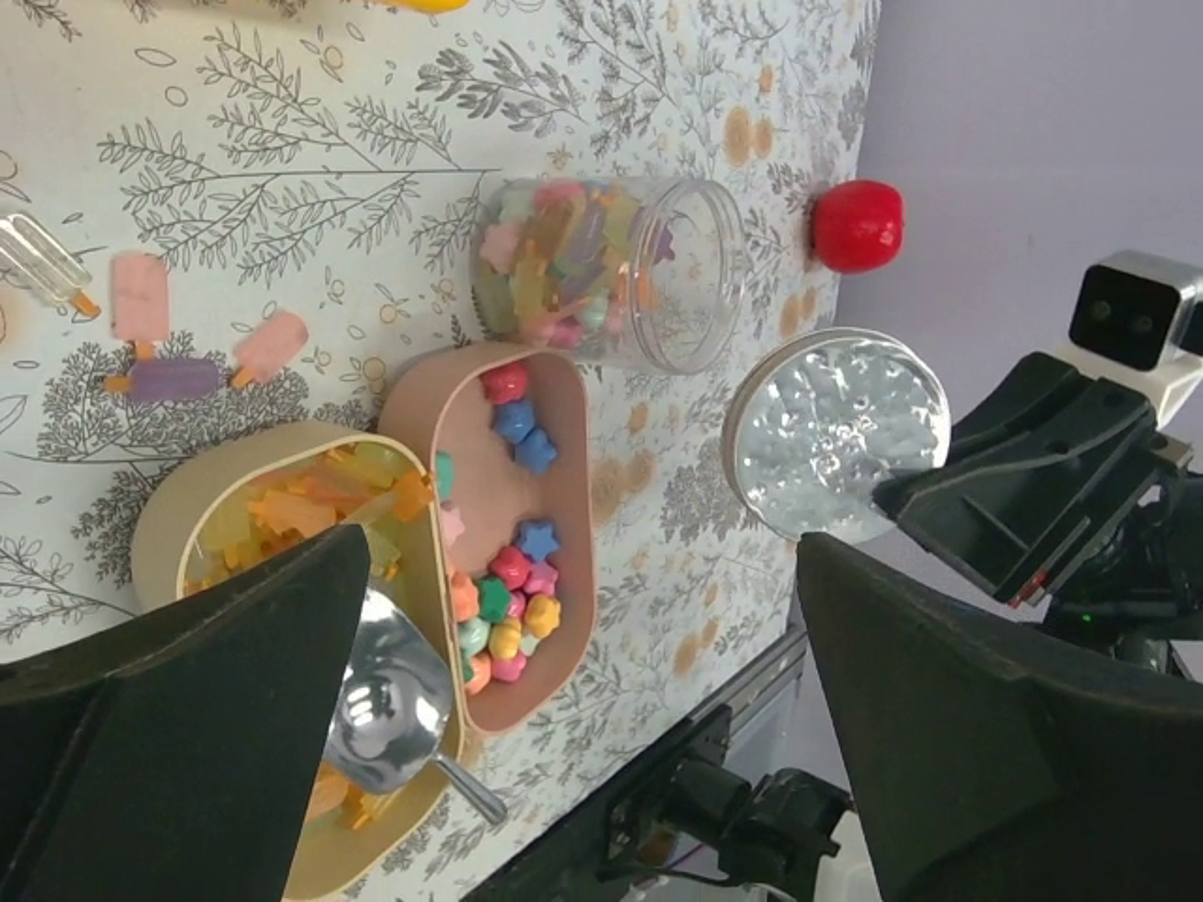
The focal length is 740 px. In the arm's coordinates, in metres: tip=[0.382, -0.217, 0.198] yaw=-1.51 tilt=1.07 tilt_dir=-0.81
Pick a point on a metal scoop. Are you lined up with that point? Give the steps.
Metal scoop: pixel (399, 690)
Spot straight below the gripper: (164, 428)
Error right in the image ≈ 0.052 m
Error up in the image ≈ -0.109 m
Image right, in the arm's axes = (cos(yaw), sin(yaw)) = (cos(-1.51), sin(-1.51)) = (0.061, -0.998)
Image up, in the arm's axes = (-sin(yaw), cos(yaw)) = (0.998, 0.061)
Move = error right · image right + error up · image up = 0.052 · (0.061, -0.998) + (-0.109) · (0.998, 0.061) = (-0.106, -0.059) m
Target = tip + move = (0.382, -0.217) + (-0.106, -0.059) = (0.276, -0.276) m
Length of the move = √((-0.106)² + (-0.059)²) = 0.121 m
Lined up (within 0.02 m)? 0.121 ≥ 0.02, so no
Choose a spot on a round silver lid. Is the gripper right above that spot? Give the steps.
Round silver lid: pixel (841, 408)
Spot straight below the gripper: (164, 428)
Error right in the image ≈ 0.155 m
Error up in the image ≈ 0.003 m
Image right, in the arm's axes = (cos(yaw), sin(yaw)) = (cos(-1.51), sin(-1.51)) = (0.061, -0.998)
Image up, in the arm's axes = (-sin(yaw), cos(yaw)) = (0.998, 0.061)
Move = error right · image right + error up · image up = 0.155 · (0.061, -0.998) + 0.003 · (0.998, 0.061) = (0.012, -0.155) m
Target = tip + move = (0.382, -0.217) + (0.012, -0.155) = (0.394, -0.372) m
Length of the move = √(0.012² + (-0.155)²) = 0.155 m
Lined up (within 0.02 m)? 0.155 ≥ 0.02, so no
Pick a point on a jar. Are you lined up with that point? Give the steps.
Jar: pixel (608, 271)
Spot straight below the gripper: (164, 428)
Error right in the image ≈ 0.147 m
Error up in the image ≈ 0.049 m
Image right, in the arm's axes = (cos(yaw), sin(yaw)) = (cos(-1.51), sin(-1.51)) = (0.061, -0.998)
Image up, in the arm's axes = (-sin(yaw), cos(yaw)) = (0.998, 0.061)
Move = error right · image right + error up · image up = 0.147 · (0.061, -0.998) + 0.049 · (0.998, 0.061) = (0.058, -0.144) m
Target = tip + move = (0.382, -0.217) + (0.058, -0.144) = (0.440, -0.361) m
Length of the move = √(0.058² + (-0.144)²) = 0.155 m
Lined up (within 0.02 m)? 0.155 ≥ 0.02, so no
